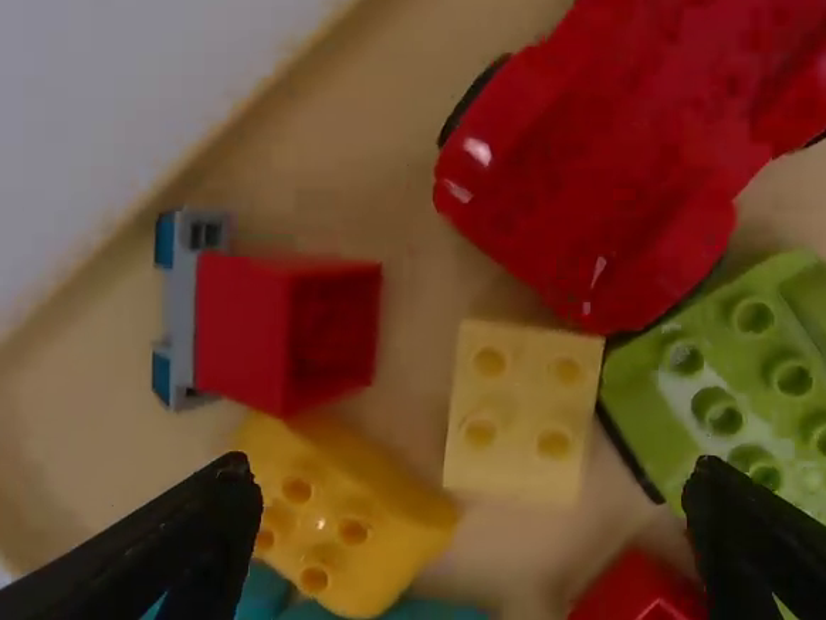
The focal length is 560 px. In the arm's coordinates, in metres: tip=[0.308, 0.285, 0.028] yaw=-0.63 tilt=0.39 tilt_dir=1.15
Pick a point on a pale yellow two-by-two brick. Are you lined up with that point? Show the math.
Pale yellow two-by-two brick: at (522, 410)
Where the gripper would land: (481, 422)
Gap right in the picture ≈ 0.010 m
Gap up in the picture ≈ 0.003 m
Picture right, in the arm's axes = (cos(yaw), sin(yaw)) = (cos(-0.63), sin(-0.63)) = (0.808, -0.589)
Picture up, in the arm's axes = (-sin(yaw), cos(yaw)) = (0.589, 0.808)
Move = gap right × picture right + gap up × picture up = 0.010 × (0.808, -0.589) + 0.003 × (0.589, 0.808) = (0.010, -0.003) m
Goal = tip + move = (0.308, 0.285) + (0.010, -0.003) = (0.318, 0.282) m
Length of the move = √(0.010² + (-0.003)²) = 0.010 m
Lined up (within 0.02 m)? 0.010 < 0.02, so yes
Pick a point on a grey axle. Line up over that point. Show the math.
Grey axle: at (183, 311)
Where the gripper would land: (481, 422)
Gap right in the picture ≈ -0.072 m
Gap up in the picture ≈ 0.026 m
Picture right, in the arm's axes = (cos(yaw), sin(yaw)) = (cos(-0.63), sin(-0.63)) = (0.808, -0.589)
Picture up, in the arm's axes = (-sin(yaw), cos(yaw)) = (0.589, 0.808)
Move = gap right × picture right + gap up × picture up = -0.072 × (0.808, -0.589) + 0.026 × (0.589, 0.808) = (-0.043, 0.063) m
Goal = tip + move = (0.308, 0.285) + (-0.043, 0.063) = (0.265, 0.348) m
Length of the move = √((-0.043)² + 0.063²) = 0.076 m
Lined up before the move (within 0.02 m)? 0.076 ≥ 0.02, so no
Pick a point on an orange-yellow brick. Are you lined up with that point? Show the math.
Orange-yellow brick: at (345, 512)
Where the gripper would land: (481, 422)
Gap right in the picture ≈ -0.032 m
Gap up in the picture ≈ -0.024 m
Picture right, in the arm's axes = (cos(yaw), sin(yaw)) = (cos(-0.63), sin(-0.63)) = (0.808, -0.589)
Picture up, in the arm's axes = (-sin(yaw), cos(yaw)) = (0.589, 0.808)
Move = gap right × picture right + gap up × picture up = -0.032 × (0.808, -0.589) + (-0.024) × (0.589, 0.808) = (-0.040, -0.001) m
Goal = tip + move = (0.308, 0.285) + (-0.040, -0.001) = (0.268, 0.284) m
Length of the move = √((-0.040)² + (-0.001)²) = 0.040 m
Lined up (within 0.02 m)? 0.040 ≥ 0.02, so no
